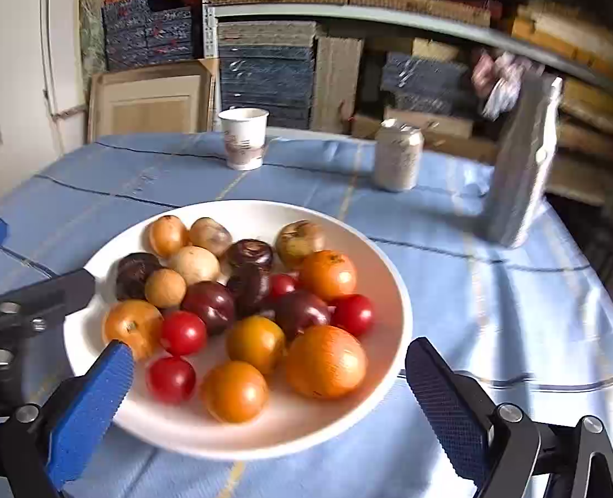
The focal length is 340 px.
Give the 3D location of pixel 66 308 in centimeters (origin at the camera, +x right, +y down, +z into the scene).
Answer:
(-9.1, 2.3, 10.5)

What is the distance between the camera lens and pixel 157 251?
288mm

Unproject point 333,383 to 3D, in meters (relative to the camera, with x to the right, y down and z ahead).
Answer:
(0.016, 0.075, 0.179)

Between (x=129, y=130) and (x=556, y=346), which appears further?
(x=129, y=130)

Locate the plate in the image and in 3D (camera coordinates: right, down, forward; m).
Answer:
(396, 312), at (0.066, 0.046, 0.241)

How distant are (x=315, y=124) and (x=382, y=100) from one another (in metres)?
0.293

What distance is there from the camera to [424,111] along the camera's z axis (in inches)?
45.92

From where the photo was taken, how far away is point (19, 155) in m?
1.000

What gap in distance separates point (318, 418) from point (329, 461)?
0.032 m

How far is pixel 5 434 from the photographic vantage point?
0.047m

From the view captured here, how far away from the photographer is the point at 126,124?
1.269 metres

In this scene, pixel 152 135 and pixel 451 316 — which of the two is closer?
pixel 451 316

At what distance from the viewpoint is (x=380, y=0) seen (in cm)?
96.0

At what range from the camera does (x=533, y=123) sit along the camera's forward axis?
297mm

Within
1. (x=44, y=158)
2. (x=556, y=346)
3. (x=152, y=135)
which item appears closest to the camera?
(x=556, y=346)

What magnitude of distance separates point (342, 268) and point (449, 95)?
1.167 m

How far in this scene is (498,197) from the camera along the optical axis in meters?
0.360

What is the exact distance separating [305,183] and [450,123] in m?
0.974
